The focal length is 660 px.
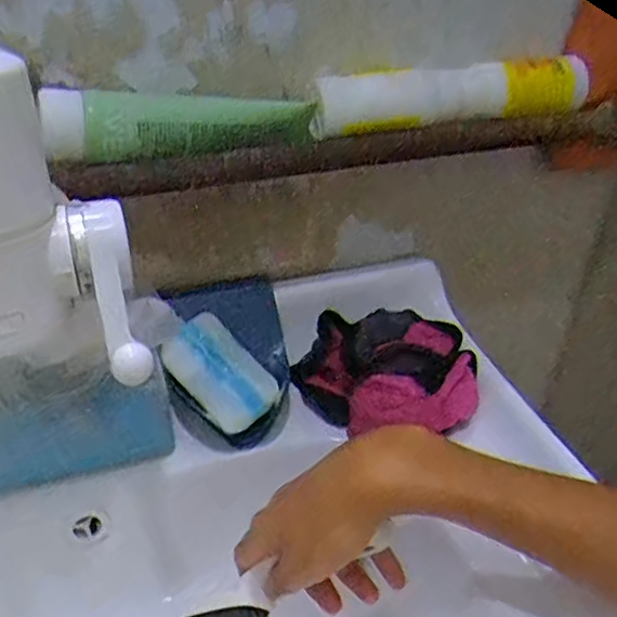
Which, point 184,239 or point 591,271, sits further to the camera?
point 591,271

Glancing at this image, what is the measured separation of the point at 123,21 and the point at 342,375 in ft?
0.889

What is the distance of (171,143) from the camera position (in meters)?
0.419

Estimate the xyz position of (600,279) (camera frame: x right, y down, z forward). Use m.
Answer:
(0.244, -0.024, 0.554)

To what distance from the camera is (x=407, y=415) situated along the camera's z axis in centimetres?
45.8

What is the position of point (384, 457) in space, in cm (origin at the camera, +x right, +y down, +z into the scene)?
(4.0, 7.9, 35.2)

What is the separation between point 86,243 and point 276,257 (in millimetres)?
233

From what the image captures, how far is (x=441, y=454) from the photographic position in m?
0.351

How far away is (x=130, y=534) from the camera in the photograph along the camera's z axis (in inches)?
18.03

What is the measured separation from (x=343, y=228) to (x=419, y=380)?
140 millimetres

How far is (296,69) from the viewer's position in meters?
0.442

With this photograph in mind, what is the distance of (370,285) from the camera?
563mm

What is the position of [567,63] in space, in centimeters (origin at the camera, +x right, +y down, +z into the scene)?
(18.1, -17.2, 46.3)

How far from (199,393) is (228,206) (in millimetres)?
136

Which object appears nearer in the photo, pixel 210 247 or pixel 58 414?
pixel 58 414

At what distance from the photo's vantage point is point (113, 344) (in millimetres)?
310

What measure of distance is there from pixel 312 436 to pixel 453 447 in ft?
0.451

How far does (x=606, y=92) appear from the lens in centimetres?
47.1

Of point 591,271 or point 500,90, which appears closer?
point 500,90

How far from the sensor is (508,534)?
336mm

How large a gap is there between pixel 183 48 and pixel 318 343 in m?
0.227

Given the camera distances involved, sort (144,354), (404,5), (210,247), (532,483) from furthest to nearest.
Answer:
1. (210,247)
2. (404,5)
3. (532,483)
4. (144,354)

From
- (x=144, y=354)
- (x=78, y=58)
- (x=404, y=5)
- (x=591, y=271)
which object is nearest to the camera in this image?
(x=144, y=354)
